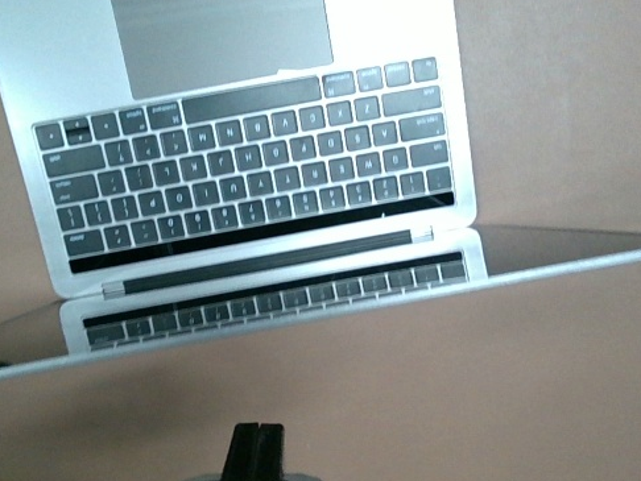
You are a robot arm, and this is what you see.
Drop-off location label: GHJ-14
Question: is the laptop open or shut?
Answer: It's open

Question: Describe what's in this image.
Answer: A silver laptop with black keys is seen upside down on a plain brownish surface, its screen edge crossing the frame and a dark gripper tip at the bottom.

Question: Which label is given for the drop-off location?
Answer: The drop-off location label is GHJ-14.

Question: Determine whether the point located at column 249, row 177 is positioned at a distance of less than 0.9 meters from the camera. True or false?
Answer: True

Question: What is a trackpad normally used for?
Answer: It's used to move the pointer and click on things on a computer.

